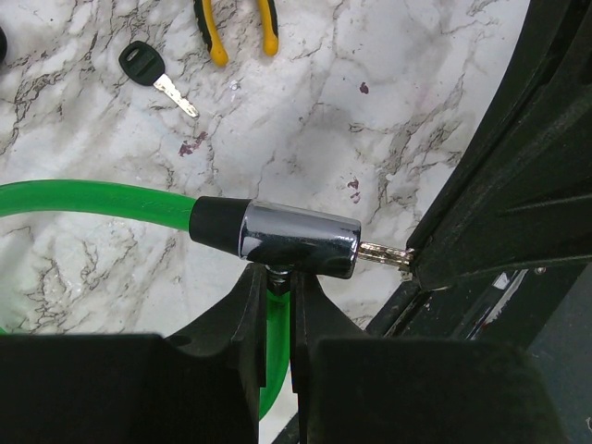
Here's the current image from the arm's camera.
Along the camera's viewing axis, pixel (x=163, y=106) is 0.262 m out.
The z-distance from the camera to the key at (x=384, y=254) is 0.130 m.
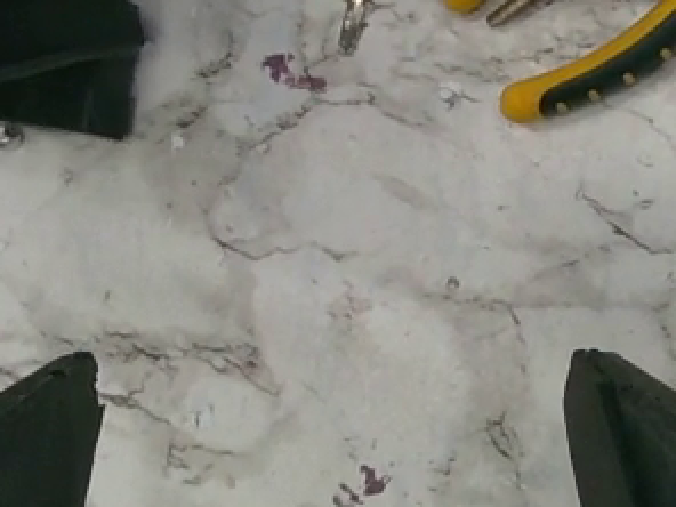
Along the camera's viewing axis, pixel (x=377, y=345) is 0.277 m out.
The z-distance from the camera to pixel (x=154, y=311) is 0.319 m.
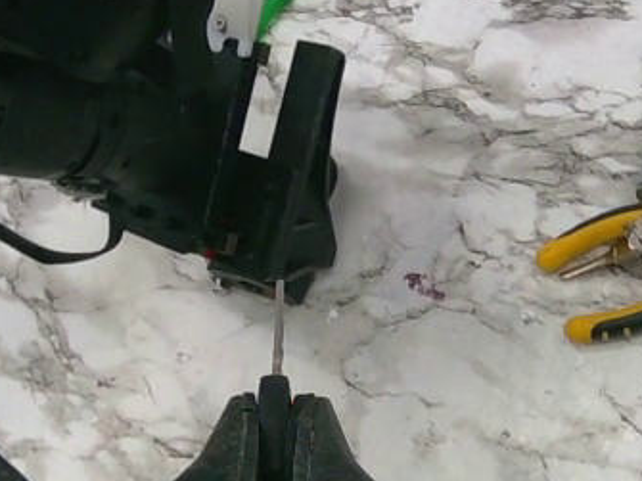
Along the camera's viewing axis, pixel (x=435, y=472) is 0.336 m out.
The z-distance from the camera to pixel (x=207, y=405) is 0.408 m.
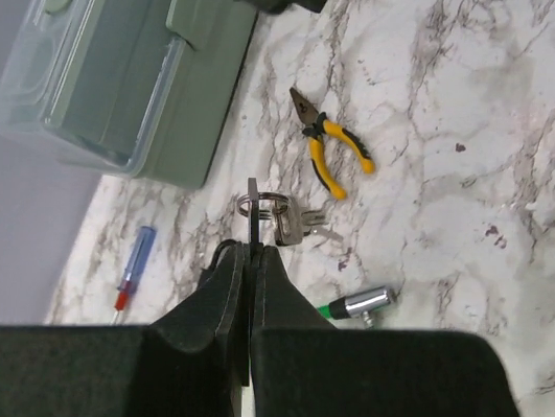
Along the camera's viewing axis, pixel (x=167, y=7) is 0.458 m out.
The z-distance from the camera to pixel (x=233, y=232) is 0.494 m.
